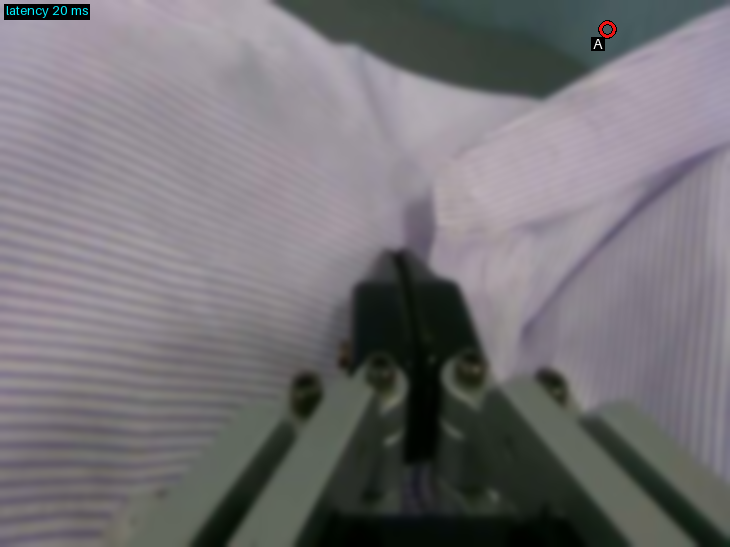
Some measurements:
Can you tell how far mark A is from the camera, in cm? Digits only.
48.8

